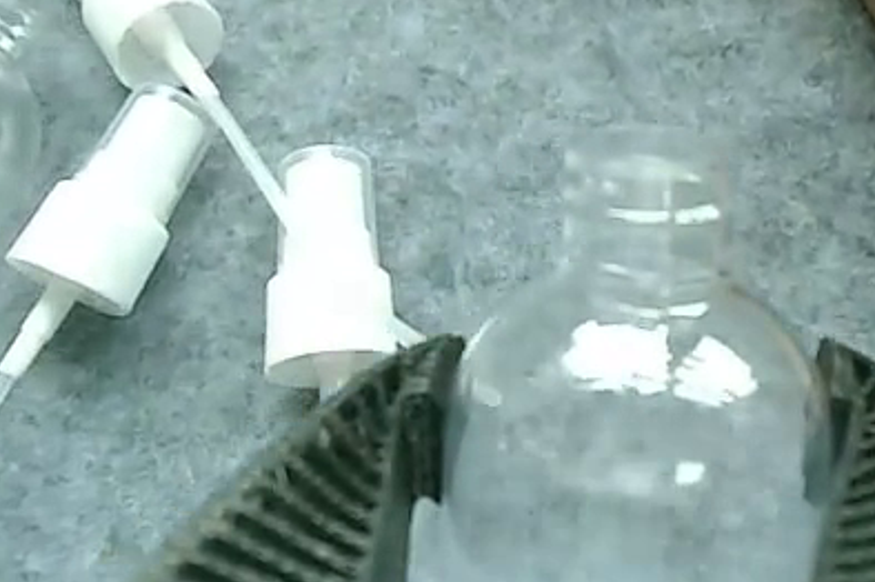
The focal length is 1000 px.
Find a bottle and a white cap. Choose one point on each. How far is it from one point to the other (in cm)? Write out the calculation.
Bottle: pixel (636, 467), depth ~ 10.7 cm
White cap: pixel (332, 289), depth ~ 17.4 cm
Difference in the image plane ~ 5.0 cm
Depth difference = 17.4 - 10.7 = 6.7 cm
Total distance = sqrt(difference in the image plane**2 + depth difference**2) = sqrt(5.0**2 + 6.7**2) = 8.4 cm
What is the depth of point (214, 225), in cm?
19.9
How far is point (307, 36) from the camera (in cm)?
21.9
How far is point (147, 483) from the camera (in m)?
0.18
